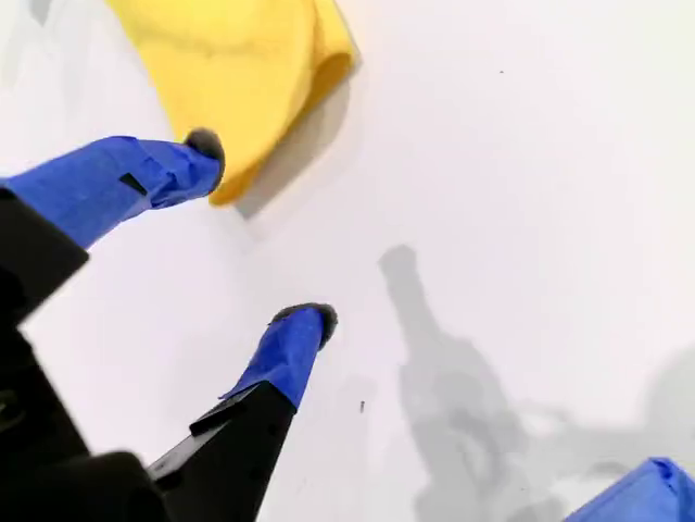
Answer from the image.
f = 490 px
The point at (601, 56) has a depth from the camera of one hundred fifty-six millimetres.
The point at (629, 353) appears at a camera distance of one hundred fifty-seven millimetres.
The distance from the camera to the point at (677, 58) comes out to one hundred forty-six millimetres.
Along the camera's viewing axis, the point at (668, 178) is one hundred forty-nine millimetres out.
